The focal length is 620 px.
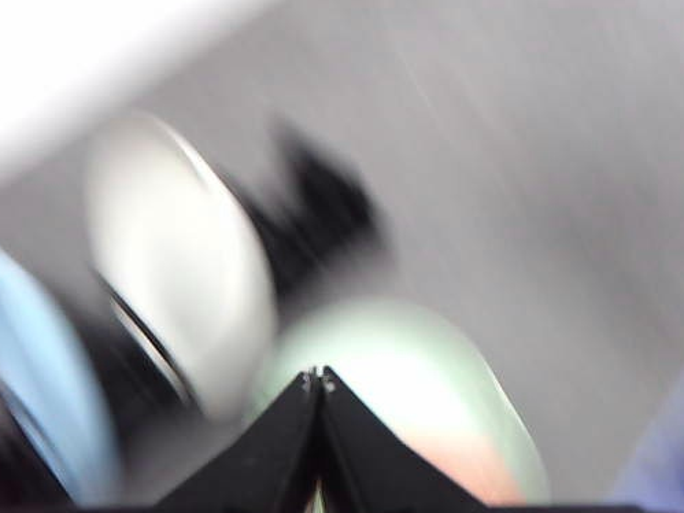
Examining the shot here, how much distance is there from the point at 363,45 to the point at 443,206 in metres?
0.287

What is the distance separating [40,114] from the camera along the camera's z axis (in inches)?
31.26

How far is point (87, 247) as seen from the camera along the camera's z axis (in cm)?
65.2

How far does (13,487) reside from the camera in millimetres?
482

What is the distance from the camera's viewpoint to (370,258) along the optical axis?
1.952ft

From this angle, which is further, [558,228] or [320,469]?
[558,228]

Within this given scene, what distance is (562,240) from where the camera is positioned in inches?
22.78

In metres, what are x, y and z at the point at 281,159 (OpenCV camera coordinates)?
(-0.068, -0.108, 0.695)

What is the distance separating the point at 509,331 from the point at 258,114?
40.0 centimetres

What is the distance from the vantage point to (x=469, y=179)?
640mm

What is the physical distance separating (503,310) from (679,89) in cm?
33.8

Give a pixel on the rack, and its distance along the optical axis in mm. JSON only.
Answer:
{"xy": [321, 206], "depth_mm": 619}

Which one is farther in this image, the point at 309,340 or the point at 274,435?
the point at 309,340

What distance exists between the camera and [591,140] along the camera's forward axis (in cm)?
64.9

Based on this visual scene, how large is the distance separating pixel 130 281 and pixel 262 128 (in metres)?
0.265

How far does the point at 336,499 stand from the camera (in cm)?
9.7

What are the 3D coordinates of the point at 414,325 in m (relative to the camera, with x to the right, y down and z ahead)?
(0.063, 0.060, 0.544)

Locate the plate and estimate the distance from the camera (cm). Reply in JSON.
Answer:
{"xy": [417, 371], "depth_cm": 51.6}

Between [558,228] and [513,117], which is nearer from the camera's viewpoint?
[558,228]
